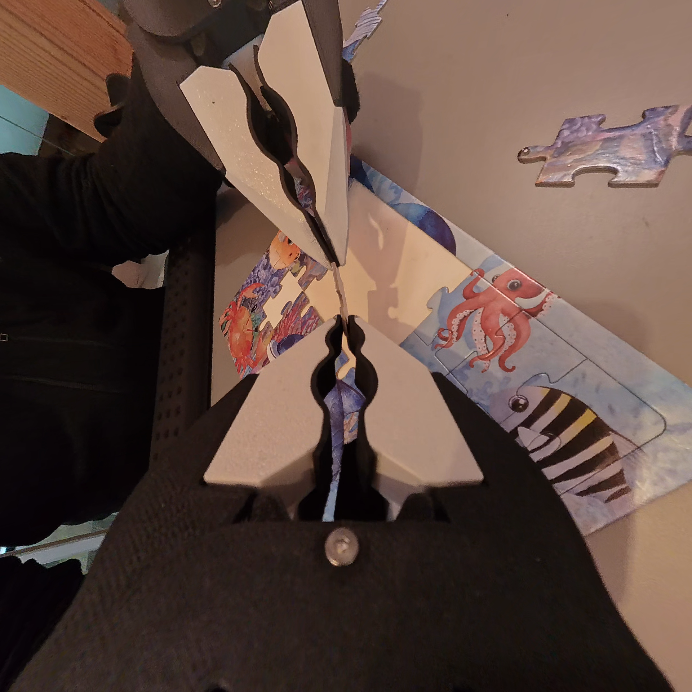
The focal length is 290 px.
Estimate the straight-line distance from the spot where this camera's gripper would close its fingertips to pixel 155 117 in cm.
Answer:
28.0

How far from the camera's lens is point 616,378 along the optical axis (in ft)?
0.389

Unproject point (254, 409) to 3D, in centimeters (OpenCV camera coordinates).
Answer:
(-2.5, 1.8, 8.1)

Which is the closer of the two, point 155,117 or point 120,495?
point 155,117

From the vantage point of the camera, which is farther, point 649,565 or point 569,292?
point 569,292

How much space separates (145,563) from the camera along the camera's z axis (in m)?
0.050

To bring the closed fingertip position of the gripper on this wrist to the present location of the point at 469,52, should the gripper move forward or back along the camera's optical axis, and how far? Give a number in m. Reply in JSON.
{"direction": "forward", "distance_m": 0.039}

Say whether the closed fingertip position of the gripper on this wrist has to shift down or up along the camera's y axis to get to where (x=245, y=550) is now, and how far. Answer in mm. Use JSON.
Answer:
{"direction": "down", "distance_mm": 49}

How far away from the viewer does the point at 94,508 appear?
1.164ft

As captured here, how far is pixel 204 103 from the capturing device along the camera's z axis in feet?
0.425

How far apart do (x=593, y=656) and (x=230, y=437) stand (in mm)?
73

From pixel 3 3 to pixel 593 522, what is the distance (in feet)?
3.073

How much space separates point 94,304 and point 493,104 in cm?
42.4

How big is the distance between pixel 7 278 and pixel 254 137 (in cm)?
33.3

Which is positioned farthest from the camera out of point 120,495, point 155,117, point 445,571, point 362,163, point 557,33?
point 120,495

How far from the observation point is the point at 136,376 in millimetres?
346

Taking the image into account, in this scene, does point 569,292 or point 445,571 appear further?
point 569,292

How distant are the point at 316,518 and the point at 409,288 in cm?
16.3

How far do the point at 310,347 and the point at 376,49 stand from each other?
0.297 meters

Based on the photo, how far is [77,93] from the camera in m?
0.566

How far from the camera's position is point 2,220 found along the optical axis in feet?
0.971

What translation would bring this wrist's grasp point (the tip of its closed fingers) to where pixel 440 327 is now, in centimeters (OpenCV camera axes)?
(5.5, 0.4, 1.6)

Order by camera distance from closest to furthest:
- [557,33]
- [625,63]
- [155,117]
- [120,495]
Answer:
[625,63], [557,33], [155,117], [120,495]

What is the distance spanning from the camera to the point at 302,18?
0.118 m

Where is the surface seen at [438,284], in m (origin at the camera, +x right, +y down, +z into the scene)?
(0.056, -0.037, 0.174)

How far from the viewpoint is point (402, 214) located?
0.658ft

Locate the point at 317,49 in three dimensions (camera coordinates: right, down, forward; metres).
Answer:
(-0.012, -0.122, 0.119)
